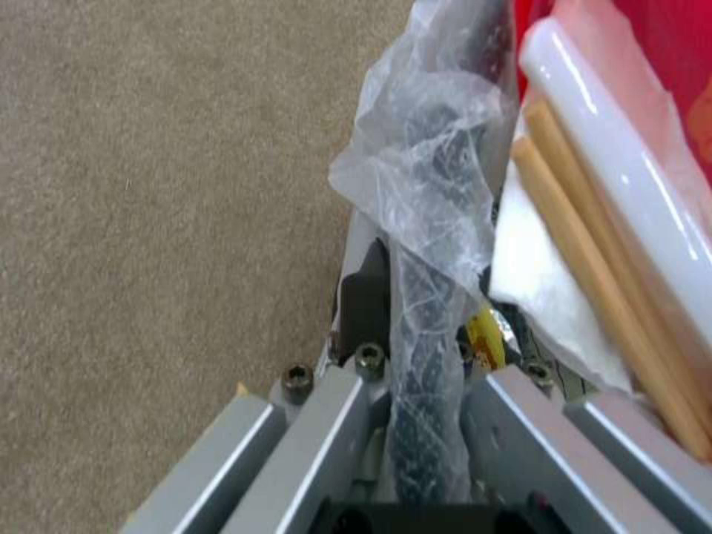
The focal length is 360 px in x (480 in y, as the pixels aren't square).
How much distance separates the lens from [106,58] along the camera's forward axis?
358mm

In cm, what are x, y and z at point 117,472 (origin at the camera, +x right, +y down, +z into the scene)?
(-19.6, 12.6, 29.4)

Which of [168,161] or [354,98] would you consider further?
[354,98]

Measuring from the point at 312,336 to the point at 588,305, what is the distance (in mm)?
288

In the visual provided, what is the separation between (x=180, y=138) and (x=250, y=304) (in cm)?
14.8

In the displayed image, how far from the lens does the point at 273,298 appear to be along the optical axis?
0.360 m

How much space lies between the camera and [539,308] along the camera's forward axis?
0.097 meters

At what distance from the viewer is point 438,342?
0.102m

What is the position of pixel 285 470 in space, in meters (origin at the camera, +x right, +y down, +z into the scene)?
(-0.013, 0.028, 0.067)

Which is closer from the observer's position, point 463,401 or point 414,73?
point 463,401

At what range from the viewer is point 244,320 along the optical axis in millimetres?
349

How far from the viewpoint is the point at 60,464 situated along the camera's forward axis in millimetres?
285

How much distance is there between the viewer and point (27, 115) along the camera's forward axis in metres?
0.325

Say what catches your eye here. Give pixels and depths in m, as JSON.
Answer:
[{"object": "white tube", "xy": [623, 163], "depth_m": 0.084}]

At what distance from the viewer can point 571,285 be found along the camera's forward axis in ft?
0.318

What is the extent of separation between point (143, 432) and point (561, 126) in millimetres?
343

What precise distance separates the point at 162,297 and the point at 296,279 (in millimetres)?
124

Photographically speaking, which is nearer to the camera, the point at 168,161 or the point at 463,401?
the point at 463,401
